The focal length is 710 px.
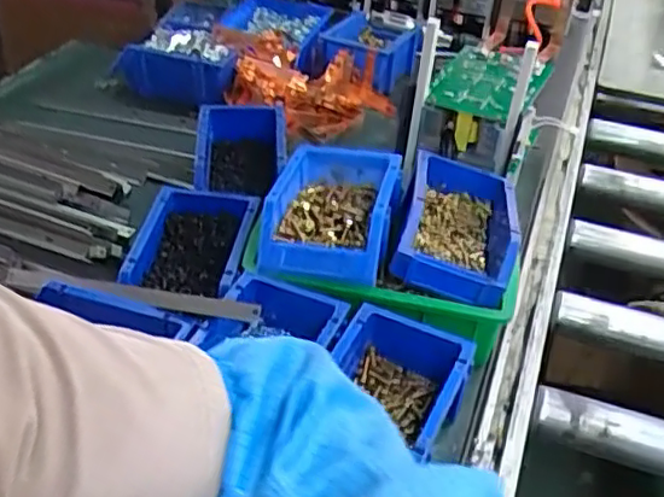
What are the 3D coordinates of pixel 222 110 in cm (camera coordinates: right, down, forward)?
(-13.4, -17.0, 87.2)

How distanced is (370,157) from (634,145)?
0.598 m

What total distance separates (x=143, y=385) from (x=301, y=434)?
0.221 feet

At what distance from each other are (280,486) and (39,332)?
10.8cm

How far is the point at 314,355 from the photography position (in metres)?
0.338

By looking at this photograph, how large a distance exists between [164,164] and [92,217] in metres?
0.142

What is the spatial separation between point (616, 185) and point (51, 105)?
0.802 meters

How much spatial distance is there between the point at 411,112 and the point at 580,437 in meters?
0.371

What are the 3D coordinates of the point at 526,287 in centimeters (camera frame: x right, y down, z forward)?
(21.0, 4.2, 76.7)

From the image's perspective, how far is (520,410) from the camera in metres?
0.642

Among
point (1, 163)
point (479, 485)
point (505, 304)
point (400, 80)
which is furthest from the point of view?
point (400, 80)

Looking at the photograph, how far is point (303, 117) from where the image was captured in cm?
96.0

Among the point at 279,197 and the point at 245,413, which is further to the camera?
the point at 279,197

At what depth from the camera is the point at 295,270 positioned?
618 millimetres

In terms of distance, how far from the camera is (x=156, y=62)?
3.216ft

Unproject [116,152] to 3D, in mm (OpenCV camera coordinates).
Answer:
(-272, -121, 896)

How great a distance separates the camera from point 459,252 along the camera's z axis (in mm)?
654

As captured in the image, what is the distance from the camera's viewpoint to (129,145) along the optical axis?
912mm

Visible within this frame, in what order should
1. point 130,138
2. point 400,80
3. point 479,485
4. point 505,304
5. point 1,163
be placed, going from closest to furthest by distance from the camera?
point 479,485 → point 505,304 → point 1,163 → point 130,138 → point 400,80

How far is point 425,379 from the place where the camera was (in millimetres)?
600

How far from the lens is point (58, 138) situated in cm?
91.2

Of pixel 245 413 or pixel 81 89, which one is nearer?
pixel 245 413

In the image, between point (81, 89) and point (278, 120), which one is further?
point (81, 89)
